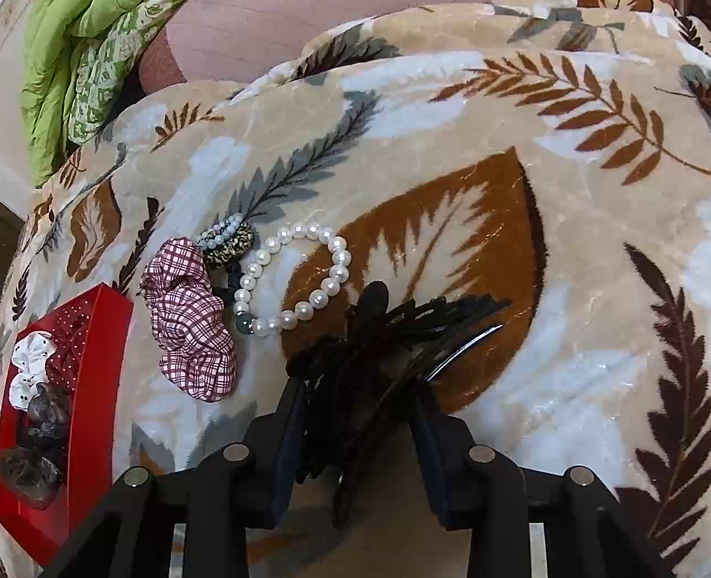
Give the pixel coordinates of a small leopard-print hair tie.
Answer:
(235, 248)

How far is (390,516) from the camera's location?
111mm

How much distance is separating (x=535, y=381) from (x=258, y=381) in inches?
4.97

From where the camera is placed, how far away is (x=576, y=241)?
0.139 m

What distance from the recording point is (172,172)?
282mm

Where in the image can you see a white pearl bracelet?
[301, 276]

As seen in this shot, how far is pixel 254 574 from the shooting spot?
0.348 ft

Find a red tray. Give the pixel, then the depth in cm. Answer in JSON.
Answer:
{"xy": [95, 393], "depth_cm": 17.8}

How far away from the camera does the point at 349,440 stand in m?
0.108

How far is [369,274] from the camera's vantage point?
170mm

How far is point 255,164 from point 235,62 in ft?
0.680

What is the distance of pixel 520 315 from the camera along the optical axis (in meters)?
0.137

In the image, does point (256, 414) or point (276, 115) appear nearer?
point (256, 414)

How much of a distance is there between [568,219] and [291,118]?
22.7cm

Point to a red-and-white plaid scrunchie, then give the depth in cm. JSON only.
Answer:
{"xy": [193, 315], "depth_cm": 14.3}

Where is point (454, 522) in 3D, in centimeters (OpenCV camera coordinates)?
(2.2, 5.2, 6.1)

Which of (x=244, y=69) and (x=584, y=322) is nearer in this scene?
(x=584, y=322)

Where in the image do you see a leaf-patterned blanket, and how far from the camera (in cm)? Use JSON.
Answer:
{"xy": [613, 260], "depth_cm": 12.7}

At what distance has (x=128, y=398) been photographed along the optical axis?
19.1 centimetres

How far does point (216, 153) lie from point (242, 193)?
8.0cm

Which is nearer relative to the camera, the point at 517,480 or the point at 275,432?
the point at 517,480

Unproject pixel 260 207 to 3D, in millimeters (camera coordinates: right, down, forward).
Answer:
(-64, -55, 221)
